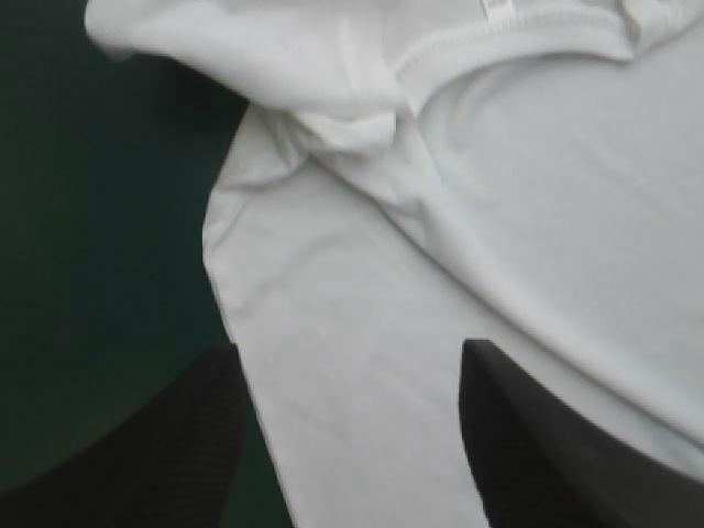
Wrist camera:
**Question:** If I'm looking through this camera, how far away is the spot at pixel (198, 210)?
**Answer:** 0.291 metres, roughly.

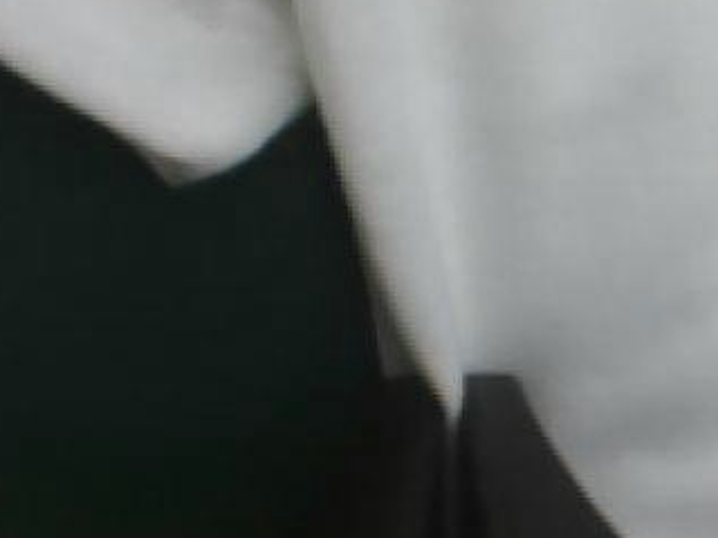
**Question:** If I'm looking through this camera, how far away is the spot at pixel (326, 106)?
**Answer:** 0.109 metres, roughly.

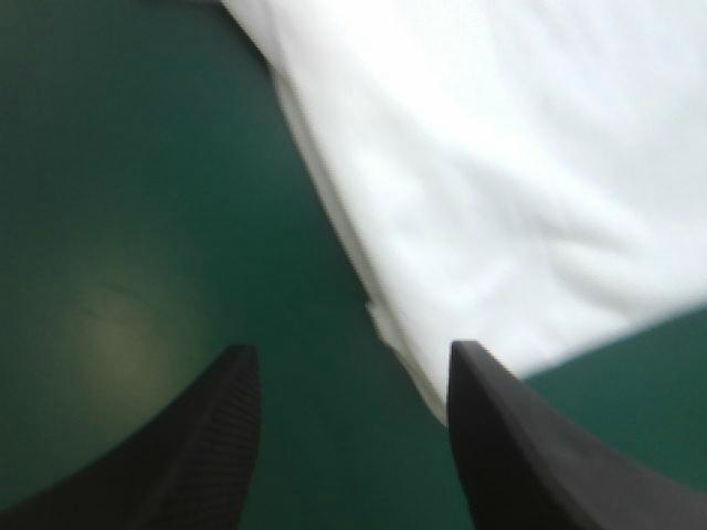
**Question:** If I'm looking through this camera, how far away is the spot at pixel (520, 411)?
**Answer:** 0.087 metres, roughly.

